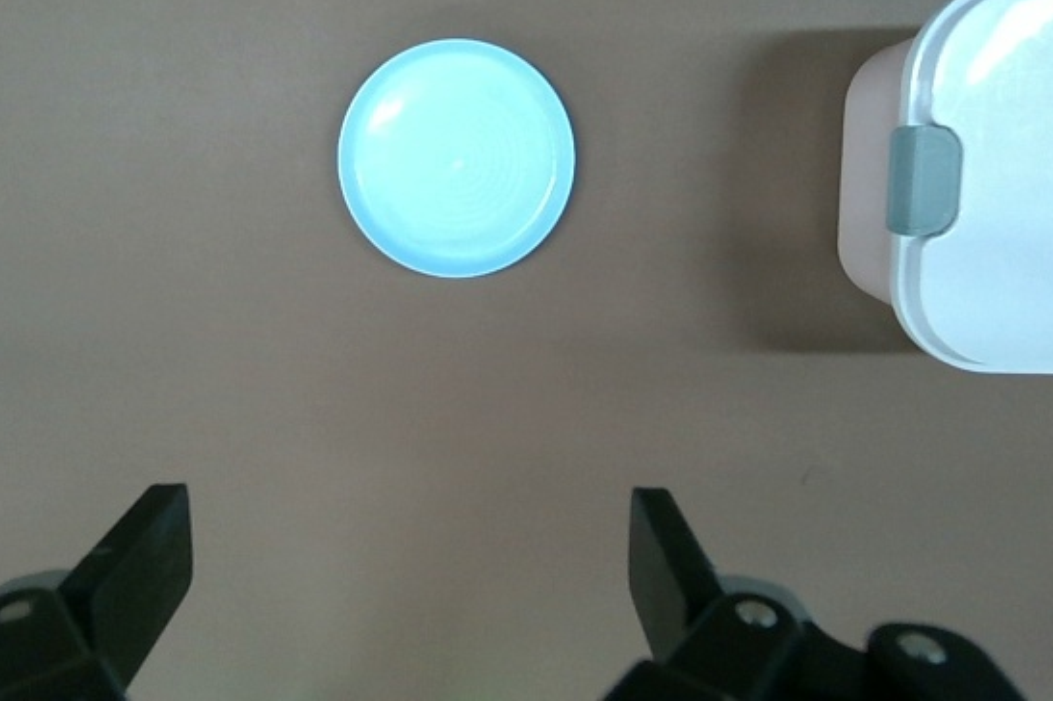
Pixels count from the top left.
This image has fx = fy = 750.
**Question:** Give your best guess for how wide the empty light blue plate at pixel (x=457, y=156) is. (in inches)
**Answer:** 7.4 inches.

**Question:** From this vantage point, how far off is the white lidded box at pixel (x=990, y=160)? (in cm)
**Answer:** 43.7 centimeters.

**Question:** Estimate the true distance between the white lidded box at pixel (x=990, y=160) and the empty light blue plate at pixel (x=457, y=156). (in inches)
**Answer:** 14.0 inches.

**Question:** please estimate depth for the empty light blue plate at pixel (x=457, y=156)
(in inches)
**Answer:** 23.5 inches.

